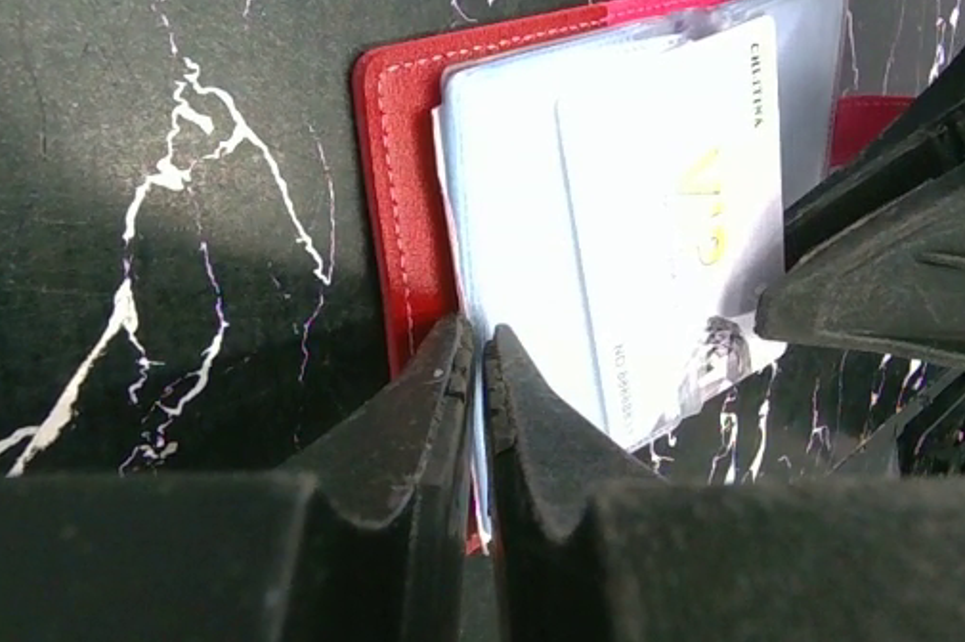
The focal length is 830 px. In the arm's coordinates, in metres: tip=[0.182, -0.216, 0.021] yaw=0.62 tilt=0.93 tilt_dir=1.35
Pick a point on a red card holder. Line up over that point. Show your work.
Red card holder: at (398, 71)
Where the gripper would land: (444, 326)
Gap right in the image ~ -0.012 m
Gap up in the image ~ 0.049 m
Image right, in the arm's axes = (cos(yaw), sin(yaw)) = (cos(0.62), sin(0.62)) = (0.814, 0.581)
Image up, in the arm's axes = (-sin(yaw), cos(yaw)) = (-0.581, 0.814)
Move = gap right * image right + gap up * image up = -0.012 * (0.814, 0.581) + 0.049 * (-0.581, 0.814) = (-0.038, 0.033) m
New position = tip + move = (0.182, -0.216) + (-0.038, 0.033) = (0.144, -0.183) m
Distance to move = sqrt((-0.038)**2 + 0.033**2) = 0.050 m
Lined up to begin with (within 0.02 m)? 0.050 >= 0.02, so no
